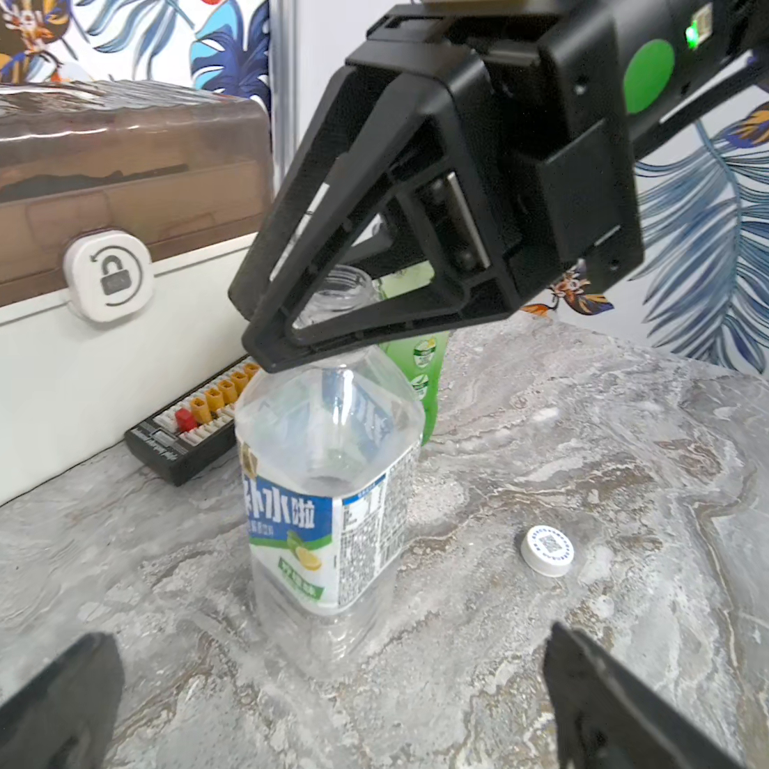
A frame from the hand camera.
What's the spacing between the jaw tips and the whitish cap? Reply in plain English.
0.258 meters away.
